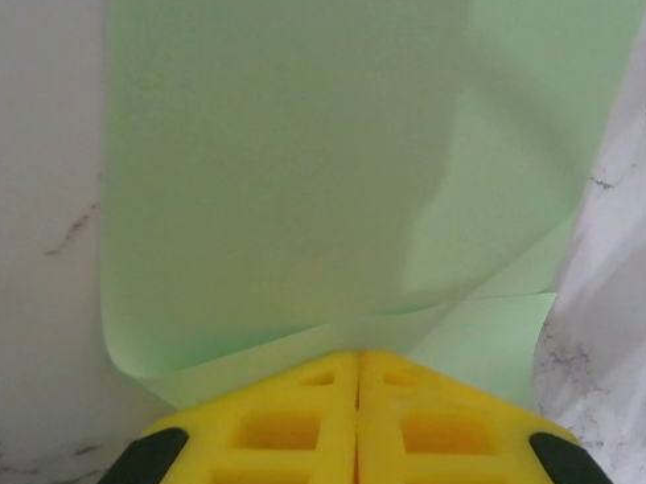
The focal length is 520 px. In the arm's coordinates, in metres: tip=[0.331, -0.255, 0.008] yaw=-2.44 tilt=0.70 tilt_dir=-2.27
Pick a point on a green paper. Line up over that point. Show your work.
Green paper: at (363, 91)
Where the gripper would land: (357, 377)
Error right in the picture ≈ 0.001 m
Error up in the picture ≈ 0.052 m
Picture right, in the arm's axes = (cos(yaw), sin(yaw)) = (cos(-2.44), sin(-2.44)) = (-0.764, -0.645)
Picture up, in the arm's axes = (-sin(yaw), cos(yaw)) = (0.645, -0.764)
Move = error right · picture right + error up · picture up = 0.001 · (-0.764, -0.645) + 0.052 · (0.645, -0.764) = (0.033, -0.040) m
New position = tip + move = (0.331, -0.255) + (0.033, -0.040) = (0.364, -0.295) m
Distance to move = √(0.033² + (-0.040)²) = 0.052 m
Lined up before moving (within 0.02 m)? 0.052 ≥ 0.02, so no
